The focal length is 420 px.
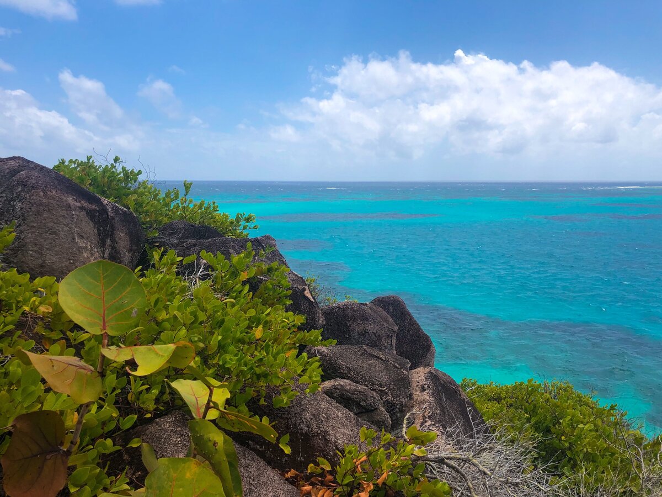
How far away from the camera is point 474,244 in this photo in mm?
42844

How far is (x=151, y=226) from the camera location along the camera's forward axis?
19.6ft

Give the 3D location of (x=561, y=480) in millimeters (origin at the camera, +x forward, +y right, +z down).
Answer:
(3752, 2078, 2087)

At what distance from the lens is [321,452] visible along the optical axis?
9.22 feet

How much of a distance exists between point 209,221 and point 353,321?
9.90 ft

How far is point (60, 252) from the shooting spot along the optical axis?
3658 millimetres

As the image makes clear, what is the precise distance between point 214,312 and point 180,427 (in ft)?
2.38

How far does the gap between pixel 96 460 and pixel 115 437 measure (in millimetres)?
382

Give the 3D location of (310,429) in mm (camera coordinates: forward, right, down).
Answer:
(2893, -140, 1257)

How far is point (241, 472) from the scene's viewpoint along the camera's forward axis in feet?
7.23

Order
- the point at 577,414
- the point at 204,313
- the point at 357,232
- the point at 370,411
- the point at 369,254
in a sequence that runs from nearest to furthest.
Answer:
the point at 204,313 < the point at 370,411 < the point at 577,414 < the point at 369,254 < the point at 357,232

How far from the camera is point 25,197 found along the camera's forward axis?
12.1ft

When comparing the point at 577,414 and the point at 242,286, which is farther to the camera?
the point at 577,414

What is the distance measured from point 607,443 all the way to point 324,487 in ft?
15.4

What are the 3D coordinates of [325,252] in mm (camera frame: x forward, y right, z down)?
(36938, -464, 367)

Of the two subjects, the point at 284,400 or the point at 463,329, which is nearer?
the point at 284,400

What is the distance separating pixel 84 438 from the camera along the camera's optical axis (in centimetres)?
168

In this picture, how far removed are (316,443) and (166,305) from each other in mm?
1365

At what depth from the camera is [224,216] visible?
7.53 meters

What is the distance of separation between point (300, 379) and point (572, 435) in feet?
15.5

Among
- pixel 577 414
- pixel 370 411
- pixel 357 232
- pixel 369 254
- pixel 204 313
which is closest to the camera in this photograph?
pixel 204 313

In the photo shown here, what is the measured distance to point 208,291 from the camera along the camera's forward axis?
2754 mm

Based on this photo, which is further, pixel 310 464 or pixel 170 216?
pixel 170 216
